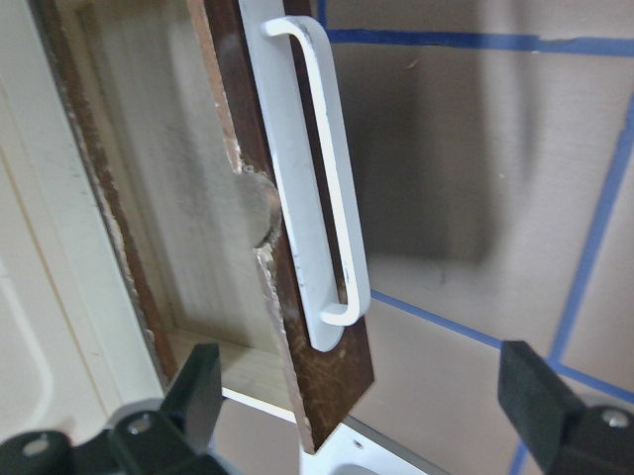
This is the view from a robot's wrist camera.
I want to know how far the spot at (413, 161) is from the camera.
[A] 38.2 cm
[B] 24.0 cm
-> [A]
Could you figure out which of the spot at (348, 296) and the spot at (129, 123) is farther away?
[A] the spot at (129, 123)
[B] the spot at (348, 296)
-> [A]
How far is the spot at (486, 373) beyond the spot at (111, 356) as seen from the camera?
[A] 12.1 cm
[B] 6.4 cm
-> [A]
Is the spot at (504, 443) more distant from the camera than 80 cm?
[A] No
[B] Yes
-> [A]
Camera distance of the spot at (70, 71)?
[A] 27.0 cm
[B] 12.6 cm
-> [A]
